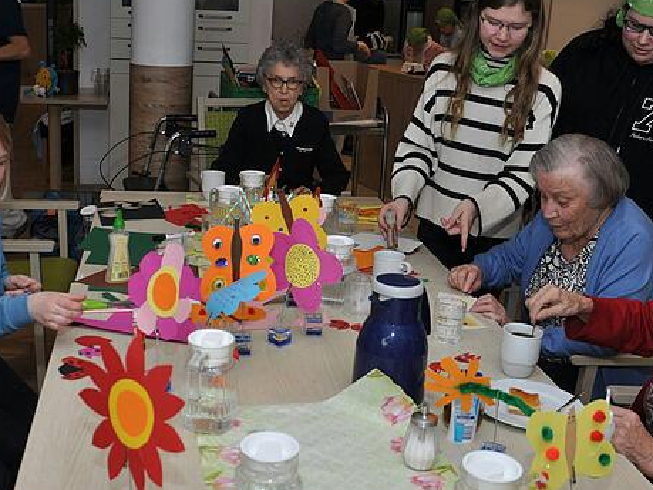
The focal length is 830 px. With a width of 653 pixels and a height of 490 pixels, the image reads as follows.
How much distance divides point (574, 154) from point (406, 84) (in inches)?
168

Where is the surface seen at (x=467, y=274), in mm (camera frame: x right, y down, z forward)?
(400, 83, 2402)

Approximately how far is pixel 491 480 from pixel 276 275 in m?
0.96

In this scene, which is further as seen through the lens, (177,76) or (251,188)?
(177,76)

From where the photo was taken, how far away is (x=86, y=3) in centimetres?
593

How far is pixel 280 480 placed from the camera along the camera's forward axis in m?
1.18

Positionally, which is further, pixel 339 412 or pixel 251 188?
pixel 251 188

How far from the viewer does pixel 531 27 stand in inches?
102

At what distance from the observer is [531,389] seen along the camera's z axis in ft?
5.71

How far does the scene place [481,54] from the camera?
266 centimetres

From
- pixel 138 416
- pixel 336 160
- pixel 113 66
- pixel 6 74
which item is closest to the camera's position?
pixel 138 416

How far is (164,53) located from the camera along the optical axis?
486 cm

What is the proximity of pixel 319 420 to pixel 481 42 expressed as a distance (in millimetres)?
1546

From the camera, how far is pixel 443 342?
1993mm

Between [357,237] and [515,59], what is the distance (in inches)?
29.5

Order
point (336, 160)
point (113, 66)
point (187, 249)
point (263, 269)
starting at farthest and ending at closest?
1. point (113, 66)
2. point (336, 160)
3. point (187, 249)
4. point (263, 269)

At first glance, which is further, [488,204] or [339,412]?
[488,204]

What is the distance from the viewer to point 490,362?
6.23 ft

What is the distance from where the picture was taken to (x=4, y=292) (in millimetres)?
2222

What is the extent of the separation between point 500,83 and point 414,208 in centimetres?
52

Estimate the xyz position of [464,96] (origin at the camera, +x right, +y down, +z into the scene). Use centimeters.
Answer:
(44, -48, 270)

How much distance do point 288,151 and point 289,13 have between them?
261 inches

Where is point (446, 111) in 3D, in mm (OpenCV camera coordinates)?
(390, -437, 2759)
